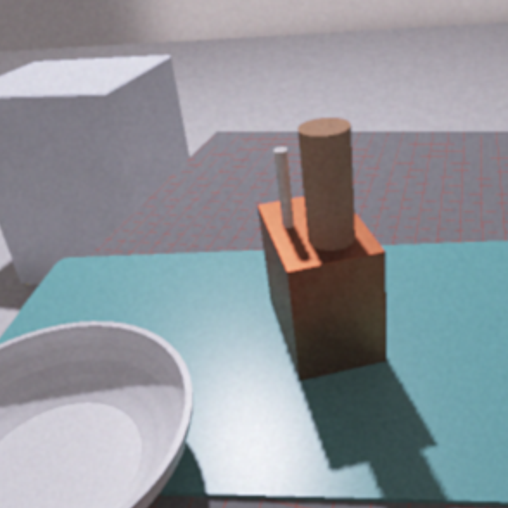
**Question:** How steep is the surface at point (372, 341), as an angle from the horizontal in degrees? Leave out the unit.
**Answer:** 90

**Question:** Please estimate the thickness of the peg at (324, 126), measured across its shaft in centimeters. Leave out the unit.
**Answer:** 2.5

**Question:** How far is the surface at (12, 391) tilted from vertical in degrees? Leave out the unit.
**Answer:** 50

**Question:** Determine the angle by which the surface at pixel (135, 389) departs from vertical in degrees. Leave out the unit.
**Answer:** 55

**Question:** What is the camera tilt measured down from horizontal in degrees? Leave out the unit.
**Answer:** 31

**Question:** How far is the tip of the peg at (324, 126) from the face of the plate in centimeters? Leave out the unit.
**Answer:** 6.2

